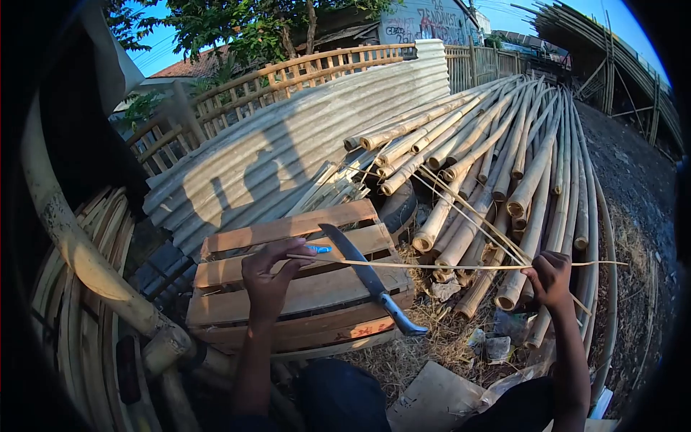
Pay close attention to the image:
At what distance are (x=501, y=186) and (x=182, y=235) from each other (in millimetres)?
1485

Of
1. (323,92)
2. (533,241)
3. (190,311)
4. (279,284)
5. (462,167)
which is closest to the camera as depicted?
(279,284)

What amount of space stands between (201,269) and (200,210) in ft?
1.553

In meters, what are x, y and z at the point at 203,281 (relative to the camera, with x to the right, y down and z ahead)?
(-0.429, 0.196, 0.502)

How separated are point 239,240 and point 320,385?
0.486m

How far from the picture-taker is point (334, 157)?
1.246 m

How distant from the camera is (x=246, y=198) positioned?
102.0 centimetres

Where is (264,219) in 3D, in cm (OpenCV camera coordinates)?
(-47.0, 4.0, 110.4)

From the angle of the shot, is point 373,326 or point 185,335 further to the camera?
point 373,326

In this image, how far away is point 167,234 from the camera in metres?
0.923

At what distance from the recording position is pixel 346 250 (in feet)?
1.795

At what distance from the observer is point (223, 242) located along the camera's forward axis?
2.015 ft

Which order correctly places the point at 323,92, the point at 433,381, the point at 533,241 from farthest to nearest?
the point at 323,92, the point at 533,241, the point at 433,381

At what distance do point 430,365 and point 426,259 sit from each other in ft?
1.407

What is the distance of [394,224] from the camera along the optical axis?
88.0 centimetres

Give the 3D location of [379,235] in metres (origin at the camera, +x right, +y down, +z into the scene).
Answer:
(0.068, 0.060, 0.576)

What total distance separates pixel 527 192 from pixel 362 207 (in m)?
0.641

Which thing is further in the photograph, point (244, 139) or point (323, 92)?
point (323, 92)

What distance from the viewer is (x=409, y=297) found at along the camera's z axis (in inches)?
18.35

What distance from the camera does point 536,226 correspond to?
2.170 feet

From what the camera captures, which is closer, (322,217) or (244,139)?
(322,217)

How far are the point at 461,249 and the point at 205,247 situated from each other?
0.865 m

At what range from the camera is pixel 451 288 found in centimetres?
77.5
